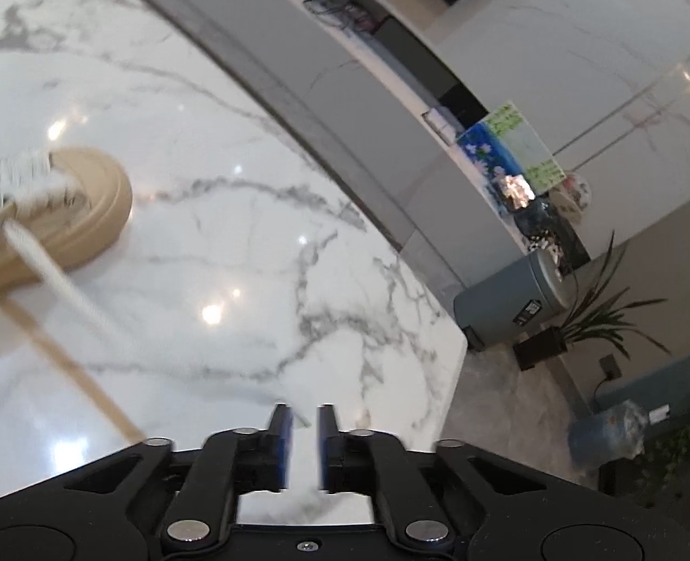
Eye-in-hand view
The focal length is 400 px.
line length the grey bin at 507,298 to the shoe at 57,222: 4.4 feet.
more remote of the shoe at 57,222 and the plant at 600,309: The plant.
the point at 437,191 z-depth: 4.8 feet.
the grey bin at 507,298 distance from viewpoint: 4.4 feet.
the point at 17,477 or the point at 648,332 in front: The point at 17,477.
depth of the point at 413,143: 4.7 feet.
